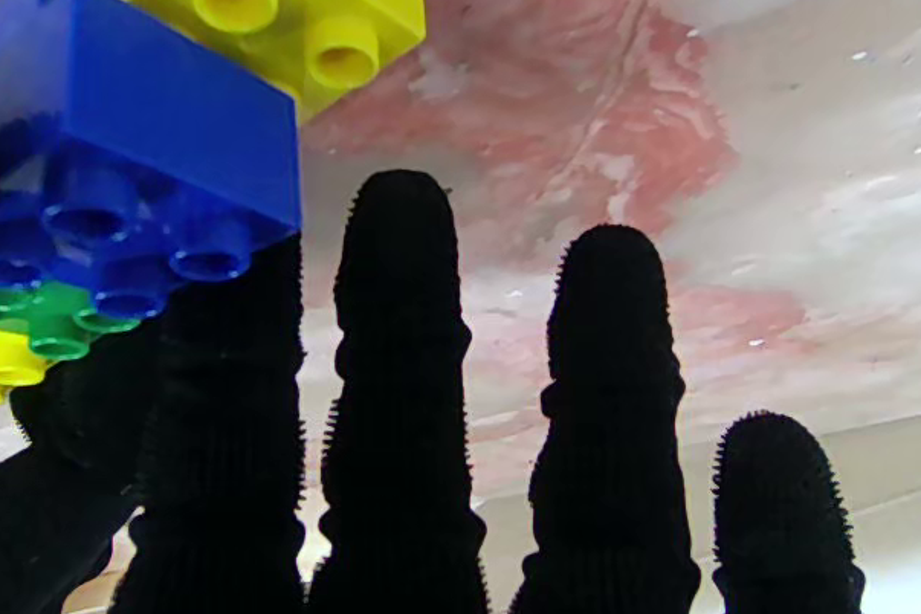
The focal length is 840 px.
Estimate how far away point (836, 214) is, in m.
0.212
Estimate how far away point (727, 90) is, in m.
0.161
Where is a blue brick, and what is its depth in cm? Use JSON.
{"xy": [145, 139], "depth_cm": 9.2}
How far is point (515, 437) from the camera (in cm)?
39.2
